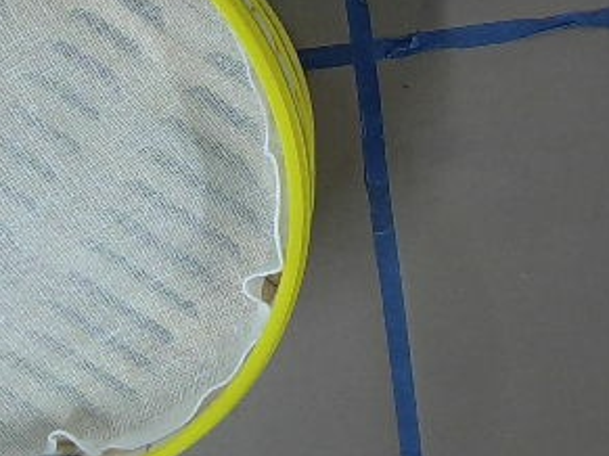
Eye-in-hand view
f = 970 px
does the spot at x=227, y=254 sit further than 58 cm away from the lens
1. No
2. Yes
1
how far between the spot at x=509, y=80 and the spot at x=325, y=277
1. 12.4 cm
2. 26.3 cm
1
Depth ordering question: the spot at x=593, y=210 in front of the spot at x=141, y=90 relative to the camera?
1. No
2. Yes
1
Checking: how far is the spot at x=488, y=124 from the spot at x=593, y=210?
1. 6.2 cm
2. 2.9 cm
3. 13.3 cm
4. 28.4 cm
1
